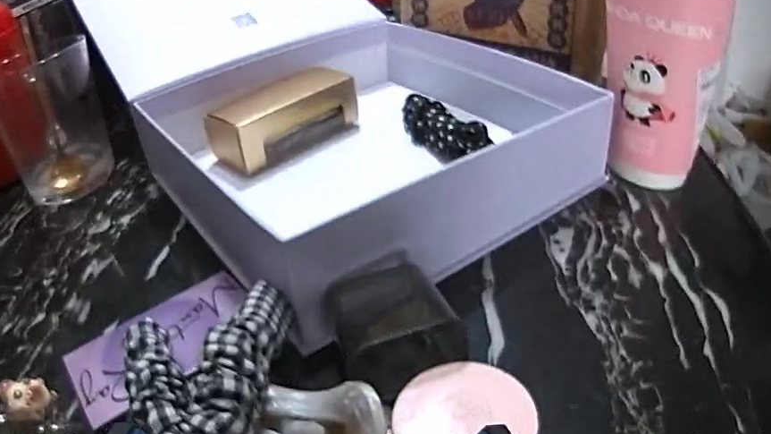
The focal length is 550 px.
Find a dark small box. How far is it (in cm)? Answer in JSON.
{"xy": [393, 323], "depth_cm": 19.2}
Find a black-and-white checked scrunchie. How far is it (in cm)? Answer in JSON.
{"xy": [199, 416], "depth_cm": 14.7}
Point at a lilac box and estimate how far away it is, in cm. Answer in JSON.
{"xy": [199, 4], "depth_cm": 40.7}
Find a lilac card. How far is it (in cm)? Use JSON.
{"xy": [96, 368], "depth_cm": 22.5}
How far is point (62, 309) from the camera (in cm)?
28.5
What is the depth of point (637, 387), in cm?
19.3
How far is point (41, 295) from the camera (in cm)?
29.8
